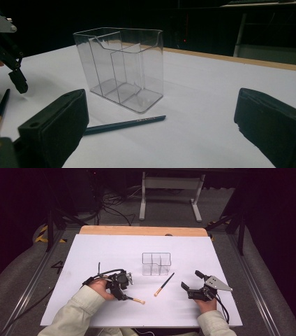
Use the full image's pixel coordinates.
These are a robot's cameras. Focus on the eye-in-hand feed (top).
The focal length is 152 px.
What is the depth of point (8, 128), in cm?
20.1
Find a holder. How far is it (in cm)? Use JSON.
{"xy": [120, 70], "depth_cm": 19.4}
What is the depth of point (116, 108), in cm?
22.7
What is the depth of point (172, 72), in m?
0.325
